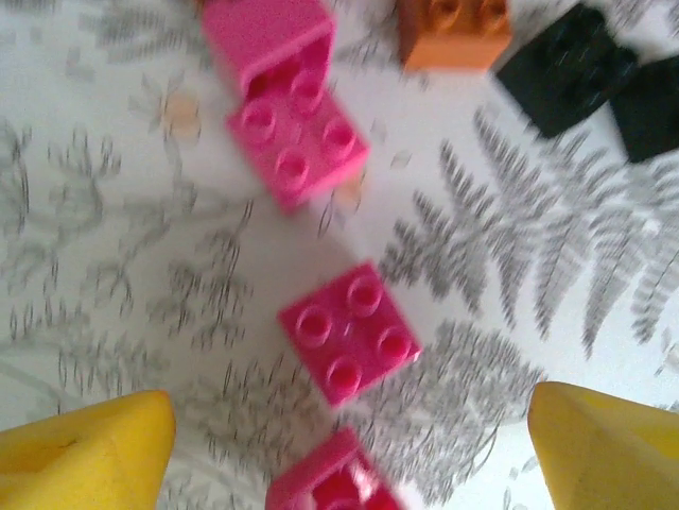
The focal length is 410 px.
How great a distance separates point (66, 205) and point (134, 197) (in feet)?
0.067

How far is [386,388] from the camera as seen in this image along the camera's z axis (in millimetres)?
136

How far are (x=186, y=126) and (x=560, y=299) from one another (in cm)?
14.2

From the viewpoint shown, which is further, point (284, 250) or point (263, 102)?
point (284, 250)

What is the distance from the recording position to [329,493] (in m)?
0.114

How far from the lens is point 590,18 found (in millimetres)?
134

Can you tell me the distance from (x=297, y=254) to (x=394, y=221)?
3.5cm

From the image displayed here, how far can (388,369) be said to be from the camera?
0.117 metres

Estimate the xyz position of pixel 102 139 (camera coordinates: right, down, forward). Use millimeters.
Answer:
(-77, -37, 131)

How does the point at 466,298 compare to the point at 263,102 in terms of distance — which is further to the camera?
the point at 466,298

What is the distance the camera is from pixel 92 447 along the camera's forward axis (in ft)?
0.221

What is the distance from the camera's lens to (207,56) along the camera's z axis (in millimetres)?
137

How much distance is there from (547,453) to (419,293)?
0.063 m

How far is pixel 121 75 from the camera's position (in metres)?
0.133

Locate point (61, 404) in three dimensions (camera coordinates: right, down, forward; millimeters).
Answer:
(-85, 45, 124)

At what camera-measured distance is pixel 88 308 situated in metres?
0.127

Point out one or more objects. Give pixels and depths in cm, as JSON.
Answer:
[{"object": "magenta two-by-two brick", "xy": [349, 333], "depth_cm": 11.7}]
